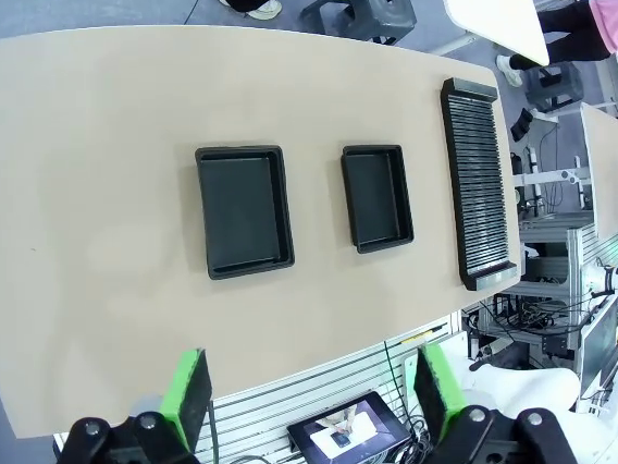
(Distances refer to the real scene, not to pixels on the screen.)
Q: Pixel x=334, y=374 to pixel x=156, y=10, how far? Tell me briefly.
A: About 1.465 meters, straight-line.
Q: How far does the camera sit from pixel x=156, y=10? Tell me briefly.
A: Maybe 1.317 meters.
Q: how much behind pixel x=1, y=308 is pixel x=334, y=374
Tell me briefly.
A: 0.424 meters.
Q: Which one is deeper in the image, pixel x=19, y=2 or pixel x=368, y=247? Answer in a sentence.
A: Pixel x=19, y=2 sits farther back.
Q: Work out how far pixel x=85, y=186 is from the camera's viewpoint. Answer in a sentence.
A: That's 0.485 meters.
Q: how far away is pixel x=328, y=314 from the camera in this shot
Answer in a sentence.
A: It's 0.676 meters away.
